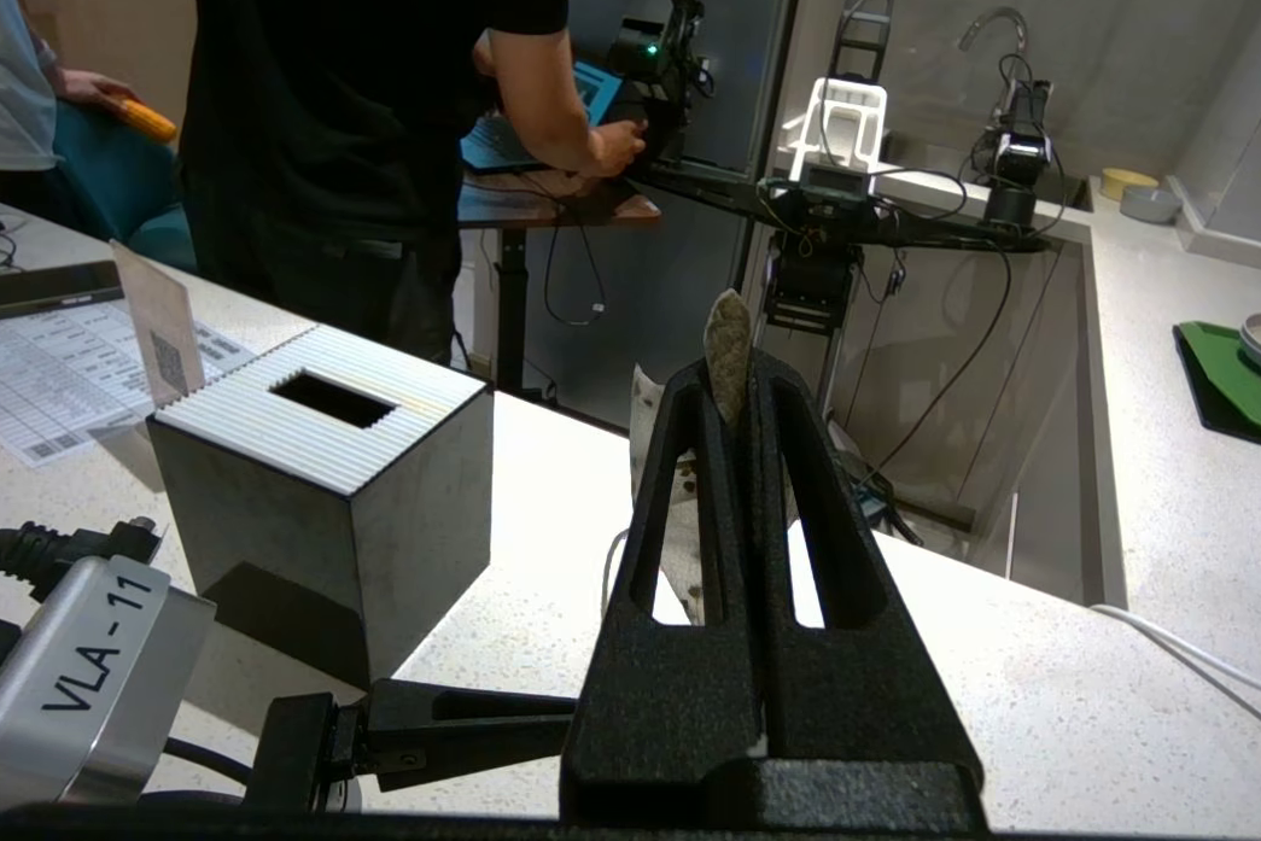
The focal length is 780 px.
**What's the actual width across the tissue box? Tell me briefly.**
About 22 centimeters across.

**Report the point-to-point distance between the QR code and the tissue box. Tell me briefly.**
Somewhere around 28 centimeters.

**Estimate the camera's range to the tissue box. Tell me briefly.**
39 centimeters or so.

